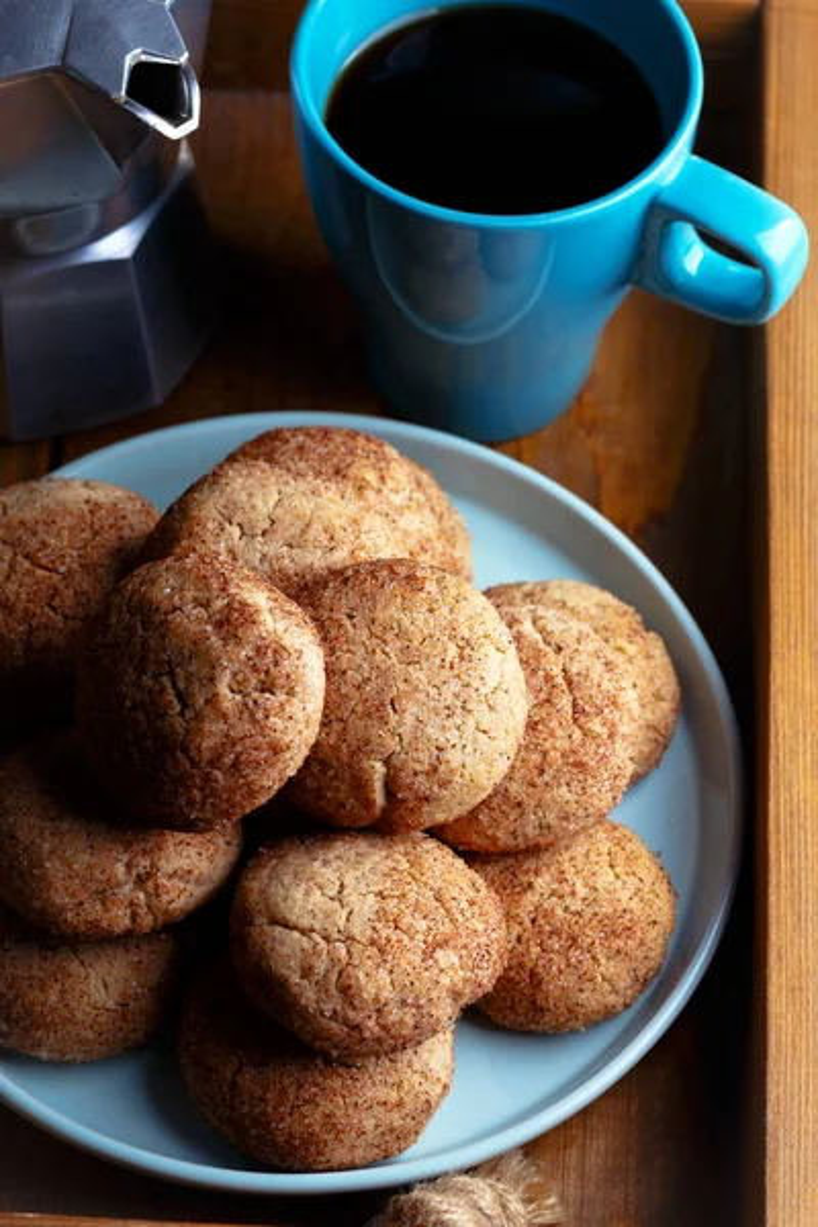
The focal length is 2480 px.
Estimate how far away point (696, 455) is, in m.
0.676
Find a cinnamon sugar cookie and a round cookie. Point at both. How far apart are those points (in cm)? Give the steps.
Cinnamon sugar cookie: pixel (303, 1086), depth ~ 54.1 cm
Round cookie: pixel (199, 692), depth ~ 51.4 cm
Difference in the image plane ~ 8.9 cm
Depth difference = 54.1 - 51.4 = 2.7 cm
Distance = sqrt(difference in the image plane**2 + depth difference**2) = sqrt(8.9**2 + 2.7**2) = 9.3 cm
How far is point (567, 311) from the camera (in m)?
0.615
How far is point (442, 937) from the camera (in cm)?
53.1
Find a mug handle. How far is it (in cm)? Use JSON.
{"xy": [733, 225], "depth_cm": 58.2}
